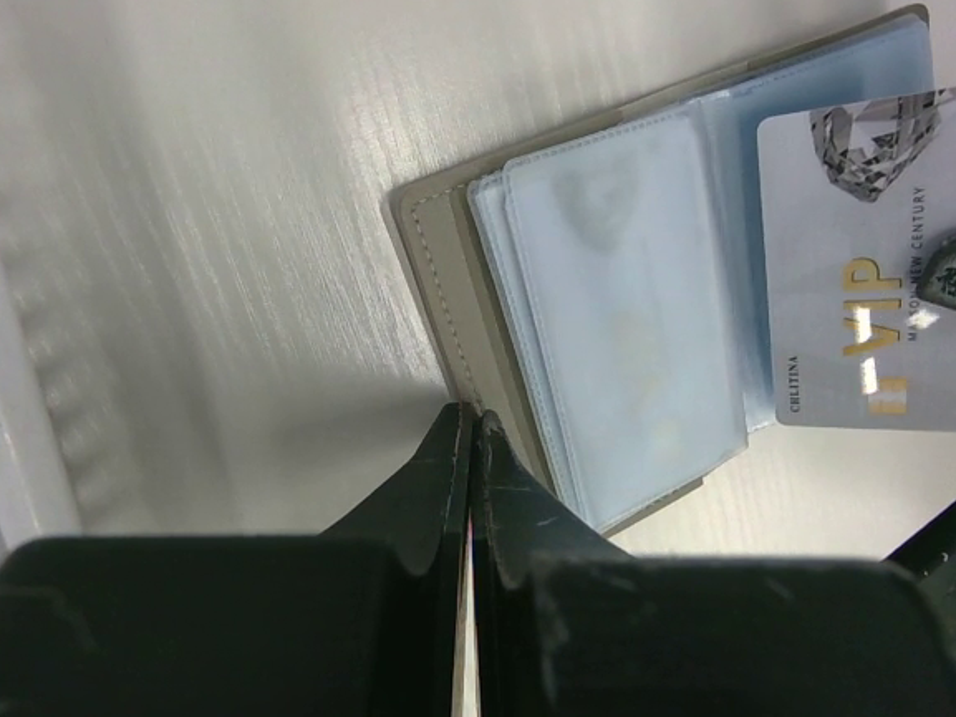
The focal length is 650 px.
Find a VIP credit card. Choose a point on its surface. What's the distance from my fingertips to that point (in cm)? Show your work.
Where the fingertips would meet: at (468, 427), depth ≈ 14.9 cm
VIP credit card: at (870, 184), depth ≈ 14.9 cm
Ahead = object depth - fingertip depth = 14.9 - 14.9 = 0.0 cm
Right of the fingertips ≈ 9.4 cm
Down from the fingertips ≈ -5.6 cm
Total distance = √(ahead² + right² + down²) = √(0.0² + 9.4² + (-5.6)²) = 10.9 cm
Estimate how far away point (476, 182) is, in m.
0.14
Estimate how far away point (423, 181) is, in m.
0.14
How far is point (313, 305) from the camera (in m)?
0.13
